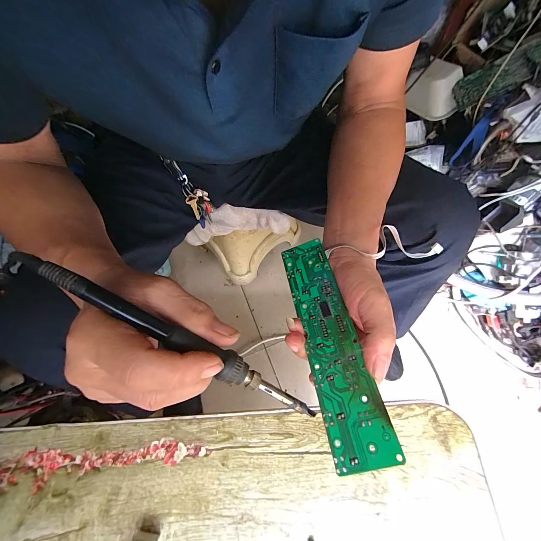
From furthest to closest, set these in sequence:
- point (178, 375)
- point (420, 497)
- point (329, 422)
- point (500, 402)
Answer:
point (500, 402)
point (420, 497)
point (329, 422)
point (178, 375)

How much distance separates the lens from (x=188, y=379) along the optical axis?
152mm

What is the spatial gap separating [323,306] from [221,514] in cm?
21.3

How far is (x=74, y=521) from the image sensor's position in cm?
23.9

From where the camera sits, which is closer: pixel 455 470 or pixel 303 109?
pixel 455 470

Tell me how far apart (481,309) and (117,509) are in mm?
945

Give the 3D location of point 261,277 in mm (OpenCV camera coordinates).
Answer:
(-29, 22, 847)

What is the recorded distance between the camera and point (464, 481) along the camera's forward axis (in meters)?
0.25

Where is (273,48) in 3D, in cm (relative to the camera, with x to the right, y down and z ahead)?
(0.3, -21.4, 25.3)

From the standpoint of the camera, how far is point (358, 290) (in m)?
0.23

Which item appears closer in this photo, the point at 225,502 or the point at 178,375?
the point at 178,375

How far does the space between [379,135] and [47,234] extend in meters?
0.38

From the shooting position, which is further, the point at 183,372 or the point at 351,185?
the point at 351,185

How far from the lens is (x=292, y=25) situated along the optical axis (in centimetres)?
23.6

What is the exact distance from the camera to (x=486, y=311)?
78.0 cm

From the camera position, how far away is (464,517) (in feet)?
0.79

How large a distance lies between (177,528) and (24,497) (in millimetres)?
147

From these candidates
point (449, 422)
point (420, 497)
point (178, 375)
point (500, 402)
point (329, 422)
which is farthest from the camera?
point (500, 402)

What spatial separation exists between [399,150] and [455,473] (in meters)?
0.35

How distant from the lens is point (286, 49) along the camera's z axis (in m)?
0.25

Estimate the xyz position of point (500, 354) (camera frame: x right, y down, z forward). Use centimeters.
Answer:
(65.3, 23.9, 74.6)

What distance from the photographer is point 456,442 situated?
0.27 meters

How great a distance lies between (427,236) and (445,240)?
0.081ft
